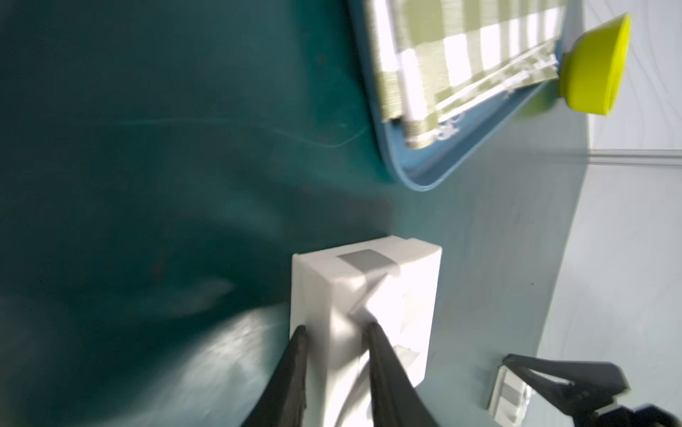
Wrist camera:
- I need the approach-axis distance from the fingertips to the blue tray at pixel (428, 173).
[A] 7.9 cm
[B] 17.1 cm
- [A]
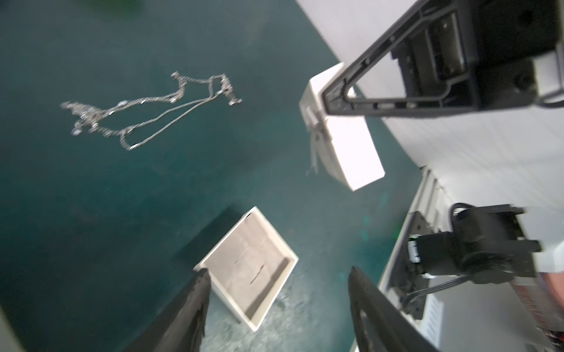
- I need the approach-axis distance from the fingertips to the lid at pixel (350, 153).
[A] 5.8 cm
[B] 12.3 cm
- [A]
